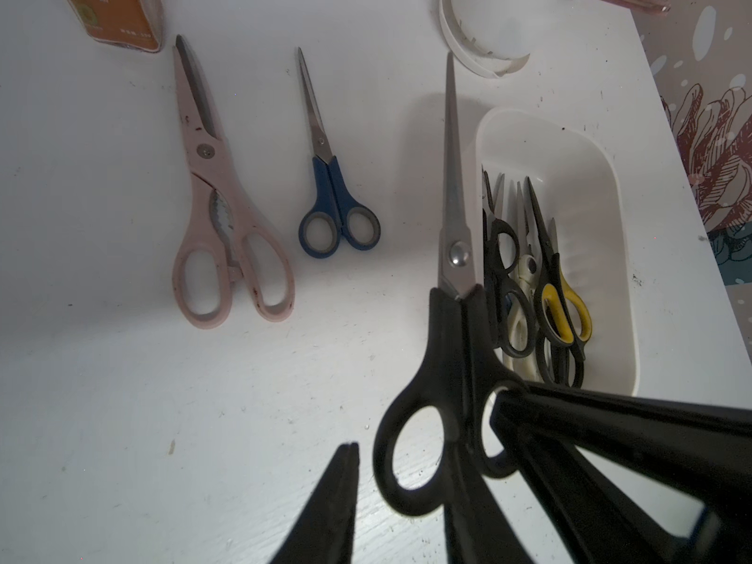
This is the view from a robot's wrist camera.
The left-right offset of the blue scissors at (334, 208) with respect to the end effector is 2.2 in left.
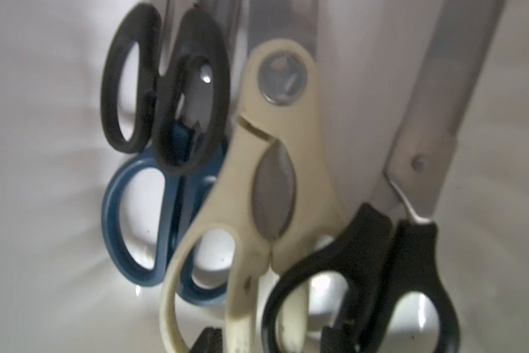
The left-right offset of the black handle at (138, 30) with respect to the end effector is 1.9 in left.
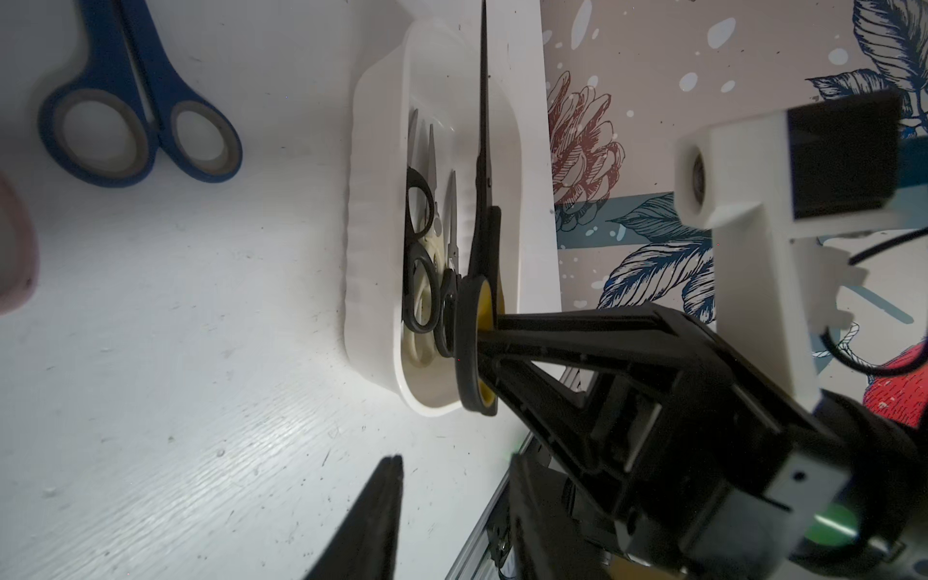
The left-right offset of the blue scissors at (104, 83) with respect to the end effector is 5.5 in left.
